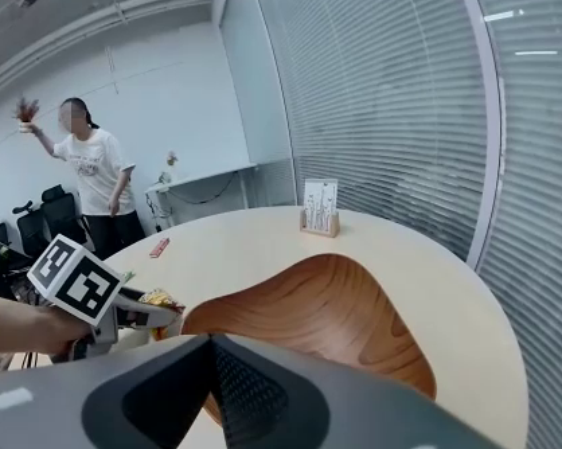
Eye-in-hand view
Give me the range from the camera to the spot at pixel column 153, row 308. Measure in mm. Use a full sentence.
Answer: From the viewpoint of this photo, the spot at pixel column 153, row 308 is 221 millimeters away.
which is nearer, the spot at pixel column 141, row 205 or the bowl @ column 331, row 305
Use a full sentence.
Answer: Between the spot at pixel column 141, row 205 and the bowl @ column 331, row 305, the one more in the foreground is the bowl @ column 331, row 305.
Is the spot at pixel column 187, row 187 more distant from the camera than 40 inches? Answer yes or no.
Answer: yes
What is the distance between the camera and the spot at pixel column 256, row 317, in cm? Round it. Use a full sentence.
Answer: The depth of the spot at pixel column 256, row 317 is 27 centimeters.
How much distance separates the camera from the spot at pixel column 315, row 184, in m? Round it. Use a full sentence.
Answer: The spot at pixel column 315, row 184 appears at a camera distance of 0.56 meters.
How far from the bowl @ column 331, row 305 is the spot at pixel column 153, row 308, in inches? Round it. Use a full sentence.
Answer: The estimated distance from the bowl @ column 331, row 305 to the spot at pixel column 153, row 308 is 10 inches.
